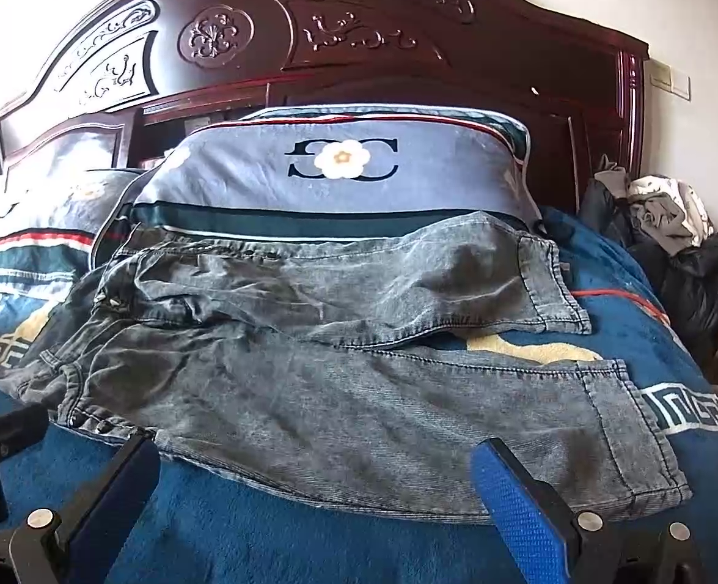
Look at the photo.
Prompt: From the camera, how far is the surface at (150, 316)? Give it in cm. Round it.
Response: Around 38 centimeters.

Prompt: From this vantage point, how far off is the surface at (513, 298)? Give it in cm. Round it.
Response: That's 40 centimeters.

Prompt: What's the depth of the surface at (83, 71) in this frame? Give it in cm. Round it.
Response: The depth is 79 centimeters.

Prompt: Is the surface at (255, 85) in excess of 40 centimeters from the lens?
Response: yes

